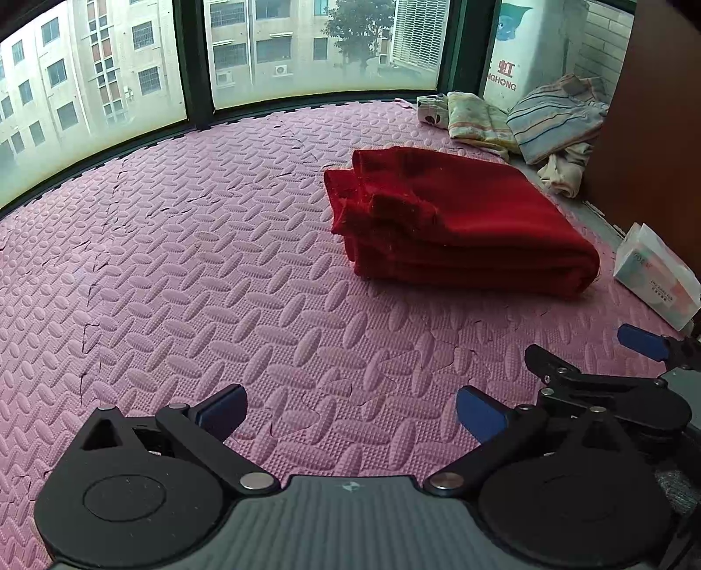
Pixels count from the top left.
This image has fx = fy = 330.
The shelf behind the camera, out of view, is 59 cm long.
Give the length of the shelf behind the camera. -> 59 cm
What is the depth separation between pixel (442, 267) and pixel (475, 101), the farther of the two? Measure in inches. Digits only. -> 10.0
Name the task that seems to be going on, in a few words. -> Folding a cloth item
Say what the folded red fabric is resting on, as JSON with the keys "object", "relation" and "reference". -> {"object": "folded red fabric", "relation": "on", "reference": "pink textured mat"}
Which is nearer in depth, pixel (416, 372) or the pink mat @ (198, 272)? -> pixel (416, 372)
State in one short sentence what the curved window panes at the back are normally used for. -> They let in daylight while keeping out wind and rain.
